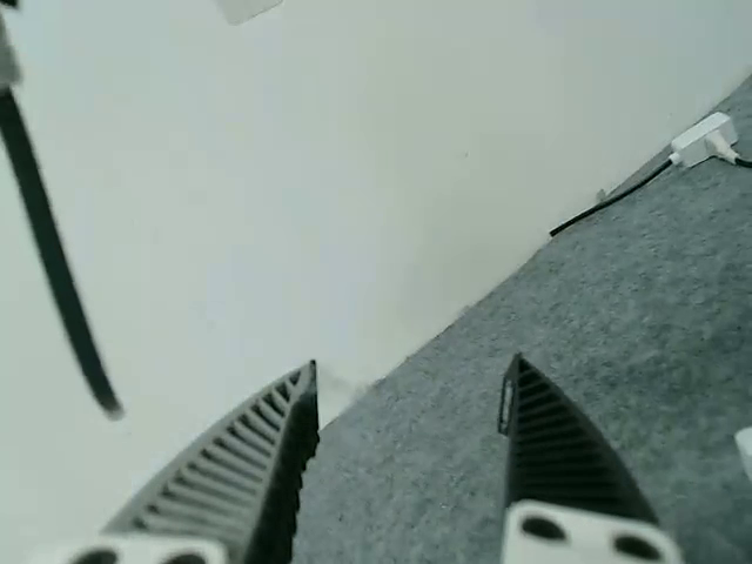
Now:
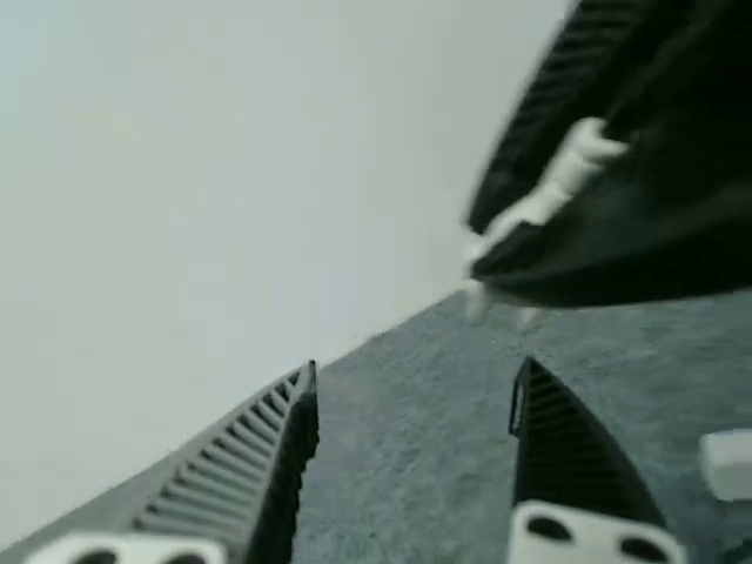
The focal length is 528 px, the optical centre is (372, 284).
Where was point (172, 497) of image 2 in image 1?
on the gripper
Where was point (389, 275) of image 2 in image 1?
[378, 319]
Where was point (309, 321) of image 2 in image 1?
hidden
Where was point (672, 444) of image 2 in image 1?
[700, 451]
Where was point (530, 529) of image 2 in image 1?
on the gripper
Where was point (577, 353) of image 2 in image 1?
[581, 366]
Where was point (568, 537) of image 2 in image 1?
on the gripper
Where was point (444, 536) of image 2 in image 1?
out of view
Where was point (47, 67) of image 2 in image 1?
out of view
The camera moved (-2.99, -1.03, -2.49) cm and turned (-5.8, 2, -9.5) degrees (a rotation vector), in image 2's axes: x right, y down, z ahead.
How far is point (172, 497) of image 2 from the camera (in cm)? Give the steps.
Match in image 1: it moves with the camera, so can't triangulate
Depth ≈ 8.3 cm
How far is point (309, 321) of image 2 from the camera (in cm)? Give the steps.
Match in image 1: hidden, so can't triangulate
Depth ≈ 53.0 cm
